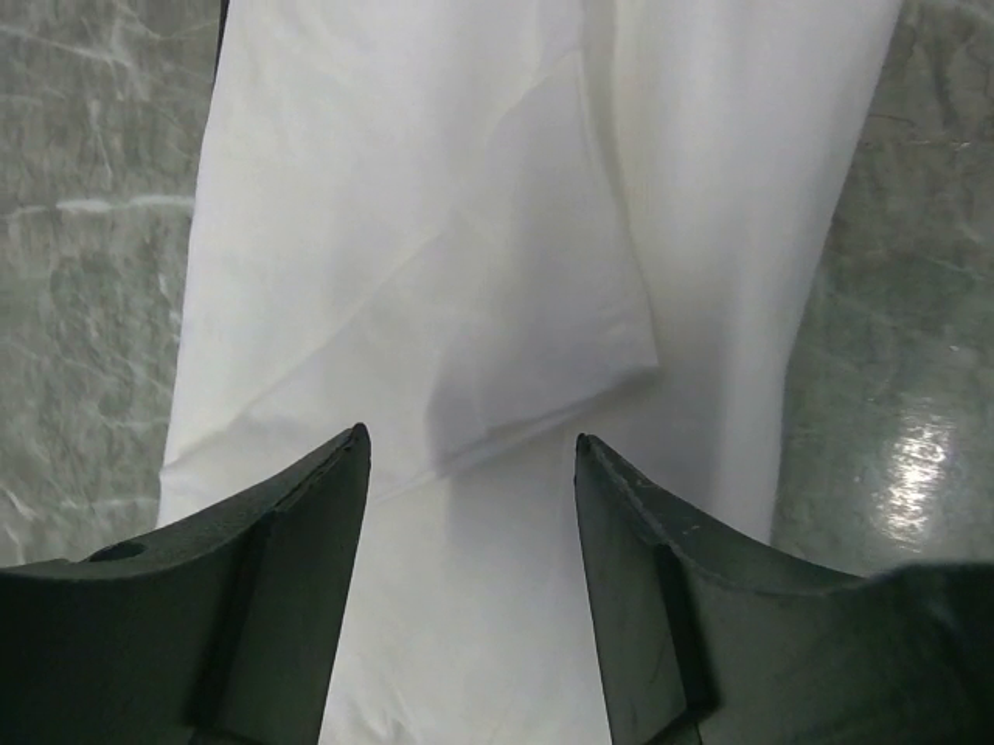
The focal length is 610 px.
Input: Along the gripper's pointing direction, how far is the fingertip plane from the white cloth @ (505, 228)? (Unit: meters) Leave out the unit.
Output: 0.074
